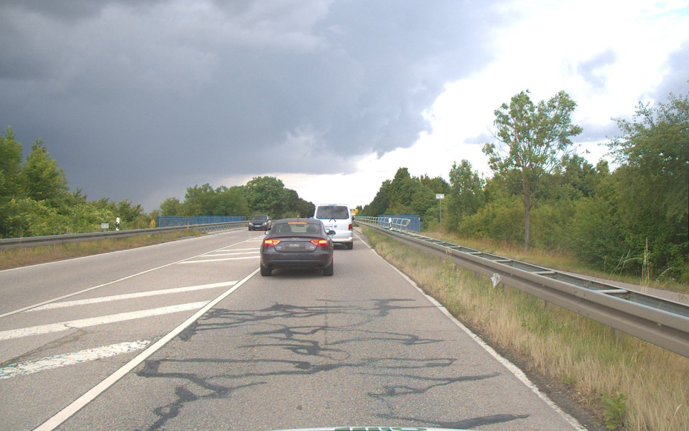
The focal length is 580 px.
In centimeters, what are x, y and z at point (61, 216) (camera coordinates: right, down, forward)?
(-1460, 23, 2930)

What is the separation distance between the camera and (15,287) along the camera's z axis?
12.4 metres

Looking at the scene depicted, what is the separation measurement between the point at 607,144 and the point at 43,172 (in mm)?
27129

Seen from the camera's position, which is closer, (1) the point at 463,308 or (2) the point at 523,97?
(1) the point at 463,308

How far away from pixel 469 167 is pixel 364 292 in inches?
1101

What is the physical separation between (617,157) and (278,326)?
1086cm

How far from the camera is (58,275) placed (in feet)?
48.4

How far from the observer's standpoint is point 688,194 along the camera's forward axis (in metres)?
12.9

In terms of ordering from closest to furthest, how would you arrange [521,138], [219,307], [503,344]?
[503,344] → [219,307] → [521,138]

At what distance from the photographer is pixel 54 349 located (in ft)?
21.8

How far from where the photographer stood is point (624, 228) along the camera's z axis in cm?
1564

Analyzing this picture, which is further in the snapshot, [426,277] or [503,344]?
[426,277]

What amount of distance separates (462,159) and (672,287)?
26.1 meters

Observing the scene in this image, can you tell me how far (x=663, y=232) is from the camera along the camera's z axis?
14537 millimetres

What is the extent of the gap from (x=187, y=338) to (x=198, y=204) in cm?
6225

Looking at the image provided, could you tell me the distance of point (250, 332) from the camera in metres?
7.72

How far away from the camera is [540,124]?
22883 millimetres

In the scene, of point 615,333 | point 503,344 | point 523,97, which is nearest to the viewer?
point 615,333

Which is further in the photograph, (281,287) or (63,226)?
(63,226)

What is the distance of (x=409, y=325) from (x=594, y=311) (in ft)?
9.28

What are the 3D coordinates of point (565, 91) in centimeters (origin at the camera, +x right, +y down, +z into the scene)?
(851, -455, 2289)

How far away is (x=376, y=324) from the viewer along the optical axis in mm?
8153

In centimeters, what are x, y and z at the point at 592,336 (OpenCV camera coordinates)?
(259, 126, 618)
